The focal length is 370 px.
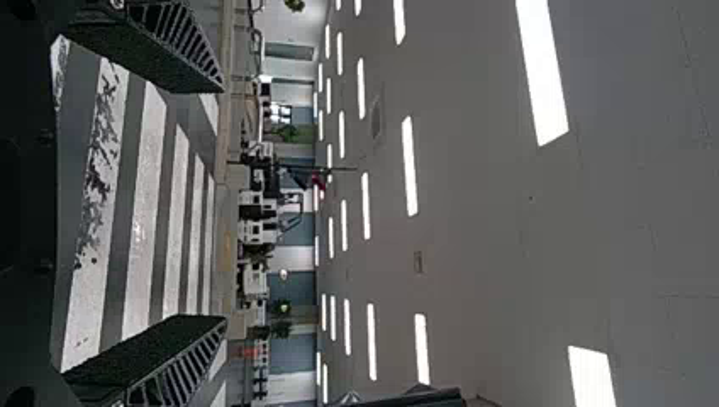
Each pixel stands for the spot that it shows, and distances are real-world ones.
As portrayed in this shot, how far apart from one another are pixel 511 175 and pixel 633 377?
137.9 cm

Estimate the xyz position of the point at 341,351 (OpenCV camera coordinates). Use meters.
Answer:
(-0.589, 3.738, 9.149)

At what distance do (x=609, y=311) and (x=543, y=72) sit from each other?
1.435 metres

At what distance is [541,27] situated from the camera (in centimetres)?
229.2

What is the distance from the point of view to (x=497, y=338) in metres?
2.749

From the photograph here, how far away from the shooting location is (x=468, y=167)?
10.500ft

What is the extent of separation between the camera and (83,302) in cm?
212.2

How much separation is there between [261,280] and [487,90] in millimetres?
7587

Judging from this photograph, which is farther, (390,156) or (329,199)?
(329,199)

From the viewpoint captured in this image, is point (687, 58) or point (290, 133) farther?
point (290, 133)

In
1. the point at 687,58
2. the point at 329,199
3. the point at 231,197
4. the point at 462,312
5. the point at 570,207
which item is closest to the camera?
the point at 687,58

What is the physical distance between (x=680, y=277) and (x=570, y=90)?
1.105m

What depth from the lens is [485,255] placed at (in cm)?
292.0

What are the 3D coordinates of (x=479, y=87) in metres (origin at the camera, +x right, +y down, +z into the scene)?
(0.942, -0.951, 3.043)

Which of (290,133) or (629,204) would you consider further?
(290,133)

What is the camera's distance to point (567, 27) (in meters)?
2.075

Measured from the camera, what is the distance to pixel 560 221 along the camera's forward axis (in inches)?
84.00

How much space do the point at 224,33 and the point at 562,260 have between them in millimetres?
6697

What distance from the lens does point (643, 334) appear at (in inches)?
63.88

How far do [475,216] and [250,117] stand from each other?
8.617m

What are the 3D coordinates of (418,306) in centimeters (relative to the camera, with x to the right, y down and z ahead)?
(61.8, 122.4, 432.2)

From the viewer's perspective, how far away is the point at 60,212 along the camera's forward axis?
1880mm

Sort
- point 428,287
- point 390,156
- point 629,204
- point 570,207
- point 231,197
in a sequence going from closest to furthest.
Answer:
point 629,204 < point 570,207 < point 428,287 < point 390,156 < point 231,197
